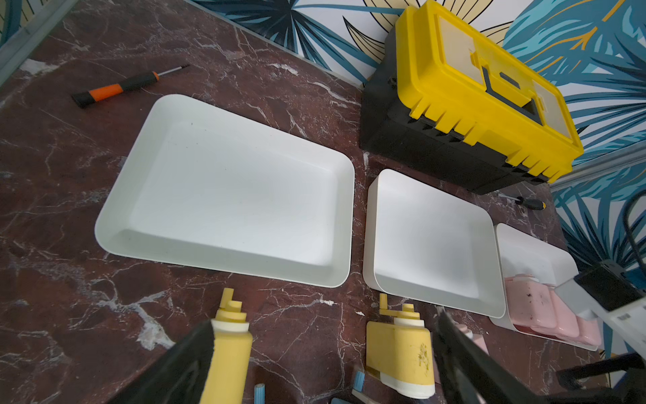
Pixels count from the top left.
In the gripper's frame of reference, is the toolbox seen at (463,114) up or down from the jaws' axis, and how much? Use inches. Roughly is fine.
2 in up
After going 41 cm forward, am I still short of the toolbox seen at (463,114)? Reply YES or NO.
NO
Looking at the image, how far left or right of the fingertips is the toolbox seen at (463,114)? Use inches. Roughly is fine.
8 in to the right
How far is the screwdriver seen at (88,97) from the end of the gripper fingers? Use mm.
about 364 mm
